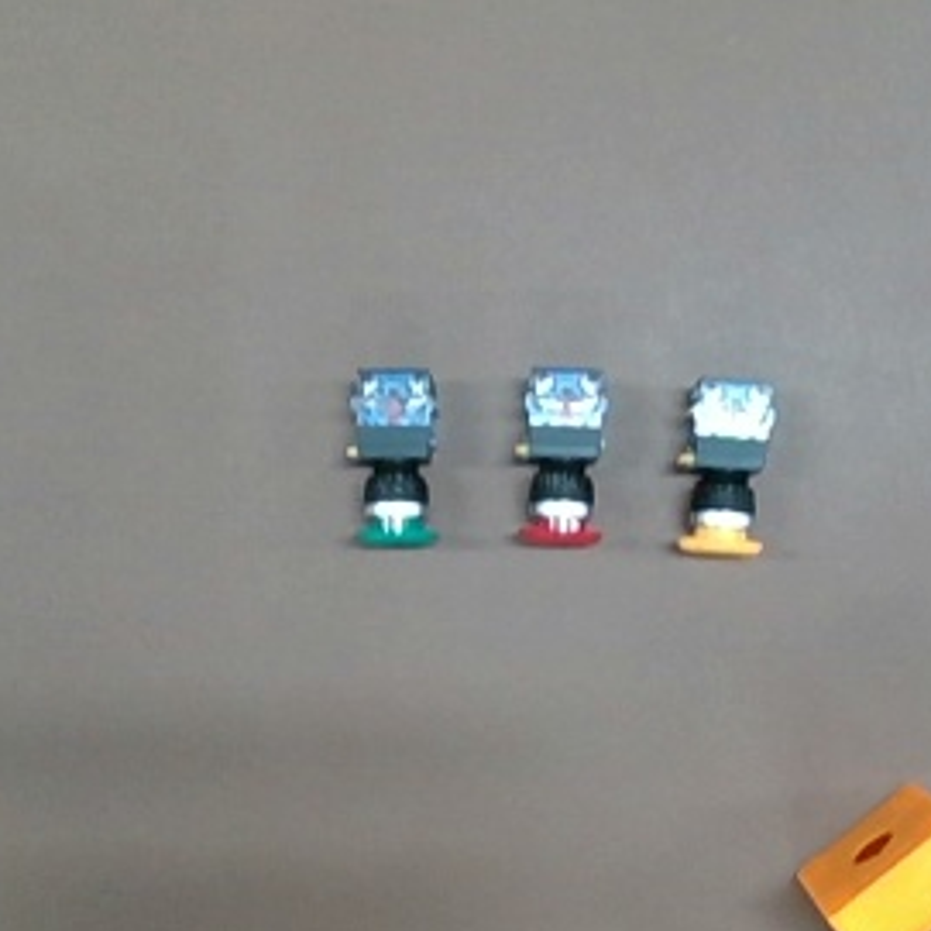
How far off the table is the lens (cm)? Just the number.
62.8
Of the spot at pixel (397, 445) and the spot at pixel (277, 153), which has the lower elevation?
spot at pixel (277, 153)
